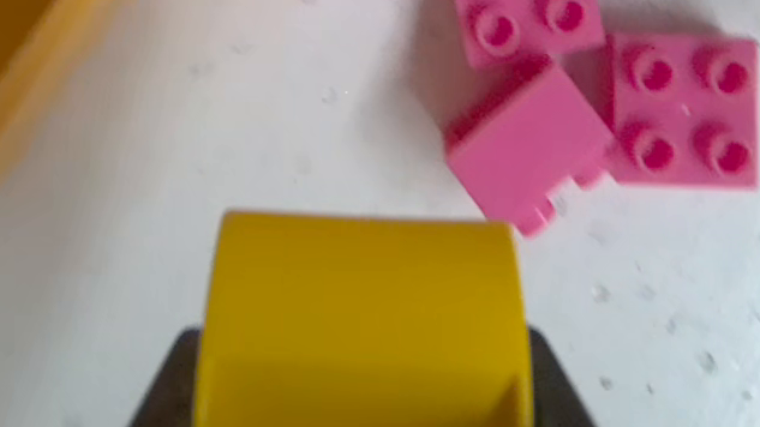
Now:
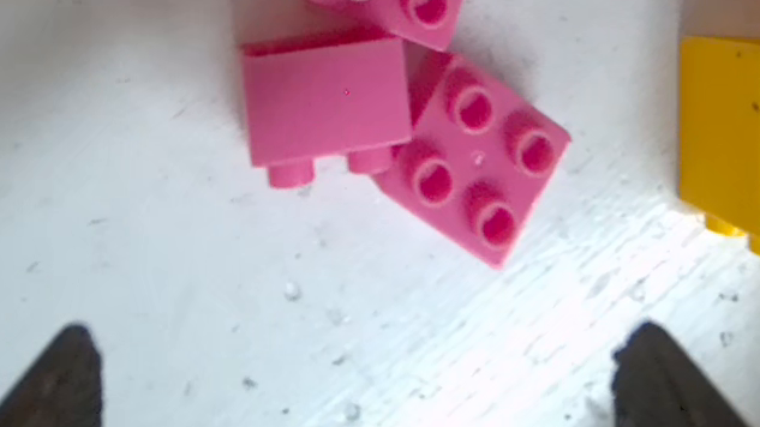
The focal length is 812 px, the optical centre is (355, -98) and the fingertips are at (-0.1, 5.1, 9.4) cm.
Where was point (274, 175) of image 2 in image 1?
[522, 227]
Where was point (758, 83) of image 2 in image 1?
out of view
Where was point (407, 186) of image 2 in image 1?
[636, 168]
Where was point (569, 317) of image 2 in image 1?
out of view
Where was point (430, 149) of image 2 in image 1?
[640, 125]
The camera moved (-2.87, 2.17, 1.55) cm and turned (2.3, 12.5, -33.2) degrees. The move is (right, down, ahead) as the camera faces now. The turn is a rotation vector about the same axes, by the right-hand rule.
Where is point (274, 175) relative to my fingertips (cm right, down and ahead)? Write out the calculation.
In image 1: (522, 227)
Lens distortion: small, but non-square pixels can throw off triangulation
Depth by eye: about 15.8 cm
Right of the camera: about -1.6 cm
Down from the camera: about 5.0 cm
Offset = (right, down, depth) - fingertips = (-1.6, 5.0, 15.8) - (-0.1, 5.1, 9.4) = (-1.5, -0.1, 6.4) cm
Between the fingers? no
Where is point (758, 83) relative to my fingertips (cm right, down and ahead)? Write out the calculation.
In image 1: out of view, so can't triangulate
Depth by eye: about 17.6 cm
Right of the camera: about 8.7 cm
Down from the camera: about 3.7 cm
Offset = (right, down, depth) - fingertips = (8.7, 3.7, 17.6) - (-0.1, 5.1, 9.4) = (8.8, -1.4, 8.2) cm
Between the fingers? no
